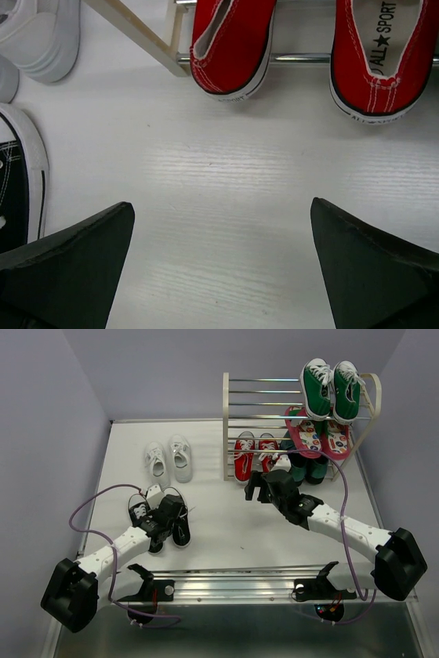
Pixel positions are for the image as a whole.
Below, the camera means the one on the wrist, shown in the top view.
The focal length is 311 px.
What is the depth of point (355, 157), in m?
0.258
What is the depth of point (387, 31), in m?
0.214
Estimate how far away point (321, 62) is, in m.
0.251
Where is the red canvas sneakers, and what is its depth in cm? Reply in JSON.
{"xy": [230, 32], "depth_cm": 20.5}
